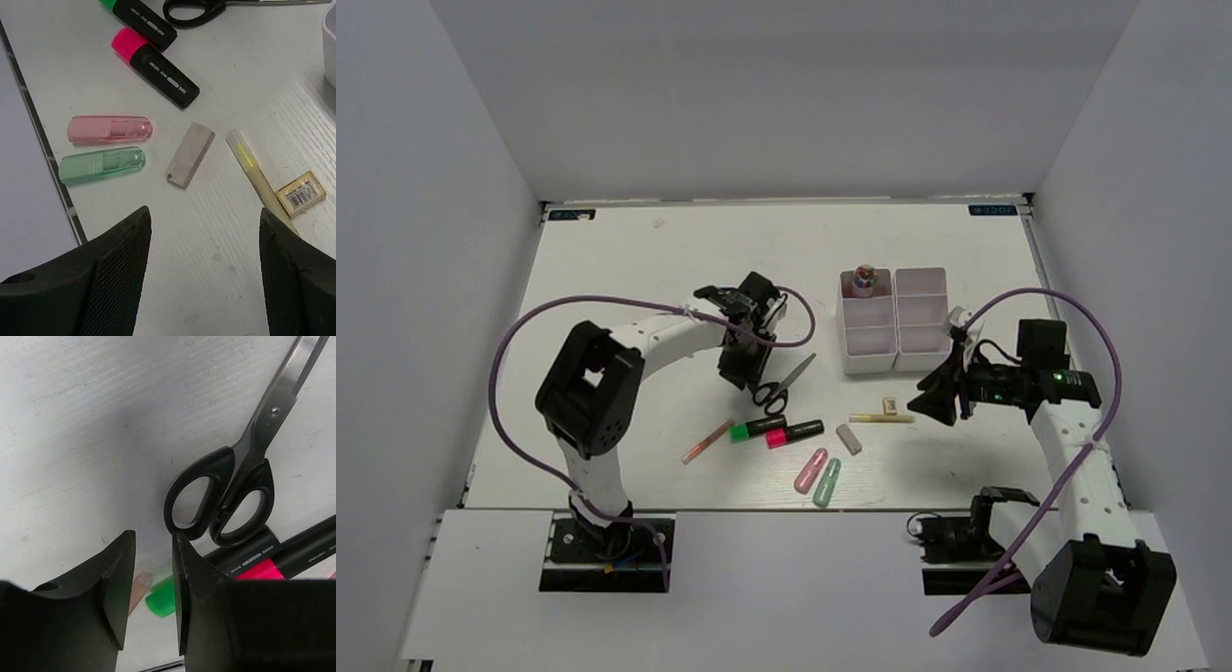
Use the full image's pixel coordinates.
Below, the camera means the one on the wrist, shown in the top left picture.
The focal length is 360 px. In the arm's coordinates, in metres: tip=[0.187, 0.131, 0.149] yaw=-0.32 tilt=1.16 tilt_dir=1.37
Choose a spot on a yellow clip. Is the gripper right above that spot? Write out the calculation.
Yellow clip: pixel (253, 171)
Spot straight below the gripper: (257, 240)
Offset right in the image: about -0.001 m
Offset up in the image: about 0.053 m
Image right, in the arm's axes = (cos(yaw), sin(yaw)) = (cos(-0.32), sin(-0.32)) = (0.949, -0.315)
Image up, in the arm's axes = (-sin(yaw), cos(yaw)) = (0.315, 0.949)
Move = offset right * image right + offset up * image up = -0.001 * (0.949, -0.315) + 0.053 * (0.315, 0.949) = (0.016, 0.051) m
New position = tip + move = (0.187, 0.131) + (0.016, 0.051) = (0.203, 0.182) m
Distance to move = sqrt(0.016^2 + 0.051^2) = 0.053 m
Lined up (within 0.02 m)? 0.053 >= 0.02, so no
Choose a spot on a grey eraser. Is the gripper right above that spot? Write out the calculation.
Grey eraser: pixel (191, 154)
Spot straight below the gripper: (257, 240)
Offset right in the image: about -0.053 m
Offset up in the image: about 0.071 m
Image right, in the arm's axes = (cos(yaw), sin(yaw)) = (cos(-0.32), sin(-0.32)) = (0.949, -0.315)
Image up, in the arm's axes = (-sin(yaw), cos(yaw)) = (0.315, 0.949)
Move = offset right * image right + offset up * image up = -0.053 * (0.949, -0.315) + 0.071 * (0.315, 0.949) = (-0.028, 0.084) m
New position = tip + move = (0.187, 0.131) + (-0.028, 0.084) = (0.159, 0.215) m
Distance to move = sqrt((-0.028)^2 + 0.084^2) = 0.089 m
Lined up (within 0.02 m)? 0.089 >= 0.02, so no
